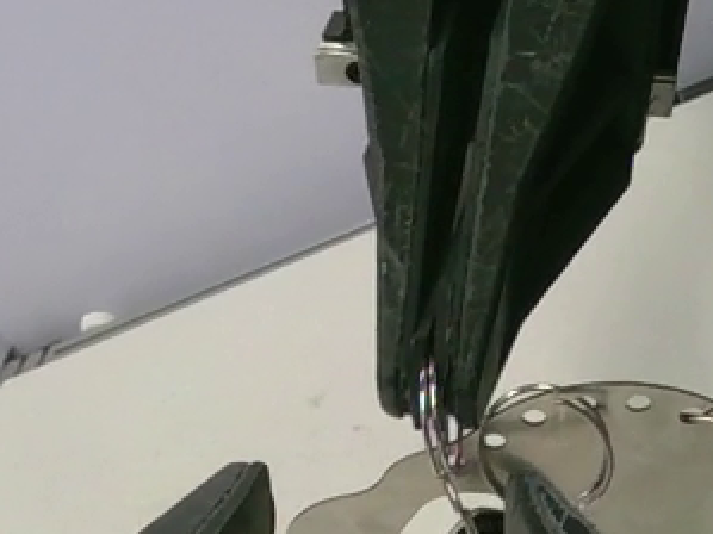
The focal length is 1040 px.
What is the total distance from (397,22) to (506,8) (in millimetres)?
19

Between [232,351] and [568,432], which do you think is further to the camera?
[232,351]

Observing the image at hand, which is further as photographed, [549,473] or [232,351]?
[232,351]

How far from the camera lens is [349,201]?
2.993 feet

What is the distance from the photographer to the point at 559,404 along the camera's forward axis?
0.179 m

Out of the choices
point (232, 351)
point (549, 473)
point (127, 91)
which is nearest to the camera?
point (549, 473)

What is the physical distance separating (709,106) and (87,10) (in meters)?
0.477

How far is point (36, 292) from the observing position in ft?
3.374

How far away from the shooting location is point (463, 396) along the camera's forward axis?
6.96 inches

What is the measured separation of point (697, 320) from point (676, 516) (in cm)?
41.8

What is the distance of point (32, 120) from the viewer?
35.66 inches

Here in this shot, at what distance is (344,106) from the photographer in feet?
2.802

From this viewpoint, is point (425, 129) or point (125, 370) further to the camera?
point (125, 370)

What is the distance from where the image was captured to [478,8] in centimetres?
18.6

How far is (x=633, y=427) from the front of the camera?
177 mm

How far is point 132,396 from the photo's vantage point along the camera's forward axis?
2.758 ft

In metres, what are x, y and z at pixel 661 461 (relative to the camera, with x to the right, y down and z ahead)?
(0.054, 0.034, 0.177)

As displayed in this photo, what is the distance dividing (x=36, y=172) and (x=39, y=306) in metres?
0.162

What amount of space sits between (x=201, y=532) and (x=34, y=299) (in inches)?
38.22

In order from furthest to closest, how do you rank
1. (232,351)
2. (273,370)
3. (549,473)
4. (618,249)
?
(232,351), (273,370), (618,249), (549,473)

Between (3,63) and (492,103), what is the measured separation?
2.551 ft

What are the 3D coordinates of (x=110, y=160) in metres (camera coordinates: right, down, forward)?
(-0.210, -0.090, 0.919)

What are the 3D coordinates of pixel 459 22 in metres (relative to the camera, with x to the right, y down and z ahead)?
(0.018, -0.042, 0.183)
